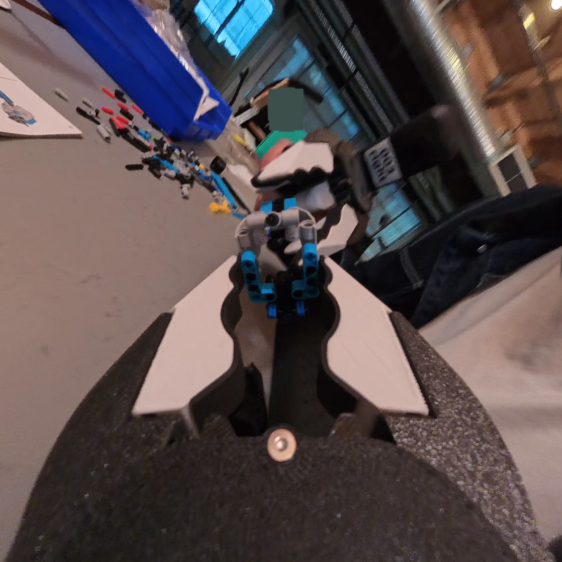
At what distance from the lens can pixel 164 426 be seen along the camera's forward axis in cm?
5.9

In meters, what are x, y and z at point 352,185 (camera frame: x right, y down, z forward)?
(0.067, -0.088, 0.235)

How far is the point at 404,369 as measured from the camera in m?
0.07

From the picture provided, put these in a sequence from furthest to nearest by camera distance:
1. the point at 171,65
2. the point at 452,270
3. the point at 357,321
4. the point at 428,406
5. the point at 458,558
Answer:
the point at 171,65, the point at 452,270, the point at 357,321, the point at 428,406, the point at 458,558

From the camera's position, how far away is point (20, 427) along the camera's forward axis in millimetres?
104

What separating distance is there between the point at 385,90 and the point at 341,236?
232.62 inches

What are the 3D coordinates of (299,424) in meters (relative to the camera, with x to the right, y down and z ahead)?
(0.015, 0.120, 0.211)

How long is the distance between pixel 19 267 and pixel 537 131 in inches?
199.21

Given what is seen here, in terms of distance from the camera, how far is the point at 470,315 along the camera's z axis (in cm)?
28.8

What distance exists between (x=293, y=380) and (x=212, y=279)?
0.17 meters

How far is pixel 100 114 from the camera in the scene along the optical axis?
314mm

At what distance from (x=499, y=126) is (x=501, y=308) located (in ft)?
15.66

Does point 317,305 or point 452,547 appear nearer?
point 452,547

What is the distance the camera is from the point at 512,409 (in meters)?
0.21

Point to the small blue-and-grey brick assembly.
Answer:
(278, 262)

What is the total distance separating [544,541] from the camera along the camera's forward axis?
164 millimetres

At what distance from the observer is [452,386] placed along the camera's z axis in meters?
0.07

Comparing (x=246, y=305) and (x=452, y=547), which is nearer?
(x=452, y=547)
